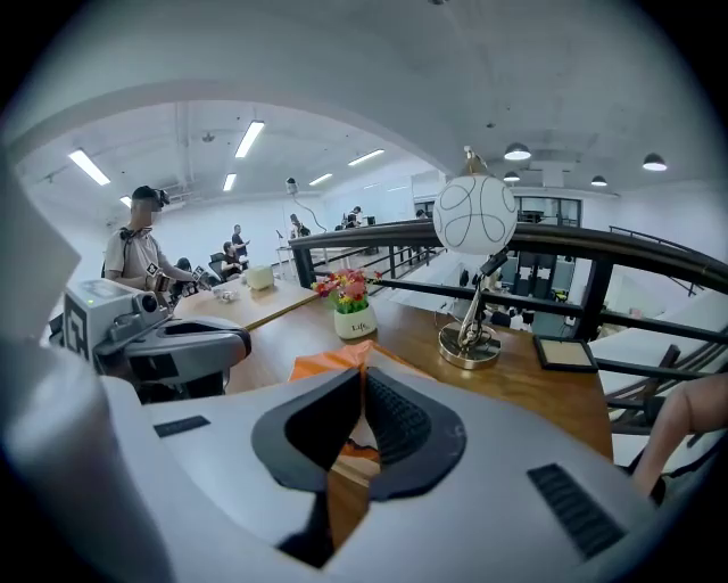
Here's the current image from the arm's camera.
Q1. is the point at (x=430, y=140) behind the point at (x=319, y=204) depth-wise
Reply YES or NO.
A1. NO.

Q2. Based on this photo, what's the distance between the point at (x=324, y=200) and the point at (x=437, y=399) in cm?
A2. 630

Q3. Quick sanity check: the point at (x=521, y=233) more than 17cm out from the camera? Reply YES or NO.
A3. YES.

